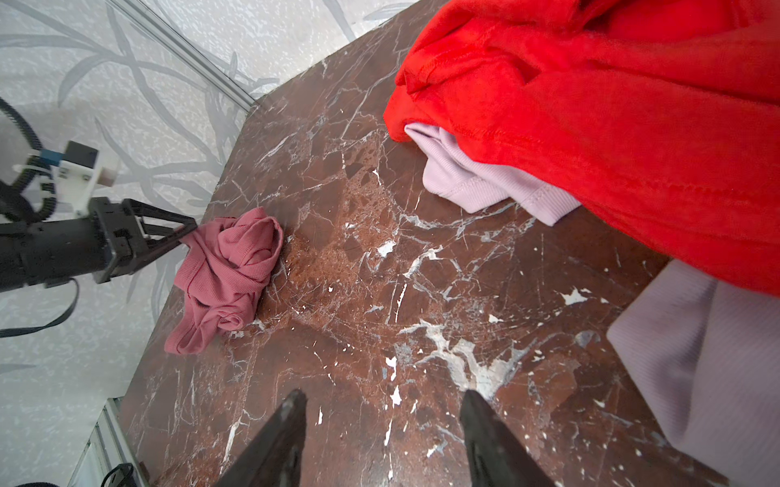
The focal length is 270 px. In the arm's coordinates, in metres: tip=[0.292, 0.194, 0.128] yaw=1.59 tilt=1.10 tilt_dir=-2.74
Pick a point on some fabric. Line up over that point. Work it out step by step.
Fabric: at (475, 185)
Going straight down, the gripper lands at: (485, 403)
Gap right in the image ~ 0.028 m, ignoring height (the point only appears left of the landing spot because of the viewpoint)
Gap up in the image ~ 0.141 m
Image right, in the arm's axes = (cos(yaw), sin(yaw)) = (cos(1.59), sin(1.59)) = (-0.019, 1.000)
Image up, in the arm's axes = (-sin(yaw), cos(yaw)) = (-1.000, -0.019)
Move = gap right * image right + gap up * image up = 0.028 * (-0.019, 1.000) + 0.141 * (-1.000, -0.019) = (-0.142, 0.025) m
Target = tip + move = (0.292, 0.194) + (-0.142, 0.025) = (0.150, 0.219) m
Length of the move = sqrt((-0.142)**2 + 0.025**2) = 0.144 m
Lined up to begin with (within 0.02 m)? 0.144 >= 0.02, so no
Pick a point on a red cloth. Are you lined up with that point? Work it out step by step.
Red cloth: at (629, 107)
Going straight down, the gripper lands at: (485, 403)
Gap right in the image ~ 0.105 m
Gap up in the image ~ 0.097 m
Image right, in the arm's axes = (cos(yaw), sin(yaw)) = (cos(1.59), sin(1.59)) = (-0.019, 1.000)
Image up, in the arm's axes = (-sin(yaw), cos(yaw)) = (-1.000, -0.019)
Move = gap right * image right + gap up * image up = 0.105 * (-0.019, 1.000) + 0.097 * (-1.000, -0.019) = (-0.099, 0.103) m
Target = tip + move = (0.292, 0.194) + (-0.099, 0.103) = (0.193, 0.297) m
Length of the move = sqrt((-0.099)**2 + 0.103**2) = 0.143 m
Lined up (within 0.02 m)? 0.143 >= 0.02, so no
